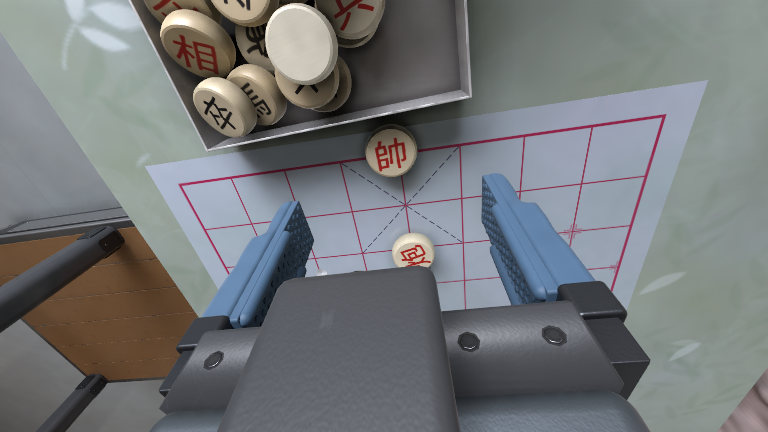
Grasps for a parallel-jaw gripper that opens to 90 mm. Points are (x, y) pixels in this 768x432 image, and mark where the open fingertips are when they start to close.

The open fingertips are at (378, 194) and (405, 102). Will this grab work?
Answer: No

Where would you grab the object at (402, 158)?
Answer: [[353, 145], [428, 150]]

